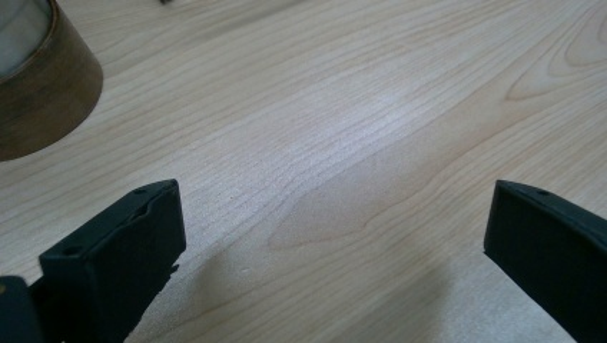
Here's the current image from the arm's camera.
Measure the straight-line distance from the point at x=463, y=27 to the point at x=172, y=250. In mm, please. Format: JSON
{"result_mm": 180}
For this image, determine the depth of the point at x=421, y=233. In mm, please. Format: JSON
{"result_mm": 114}
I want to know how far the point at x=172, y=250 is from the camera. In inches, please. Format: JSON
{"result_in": 3.2}
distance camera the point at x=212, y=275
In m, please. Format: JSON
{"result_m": 0.104}
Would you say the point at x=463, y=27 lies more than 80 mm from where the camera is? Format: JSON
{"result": true}
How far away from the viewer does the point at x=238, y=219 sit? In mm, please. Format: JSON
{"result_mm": 114}
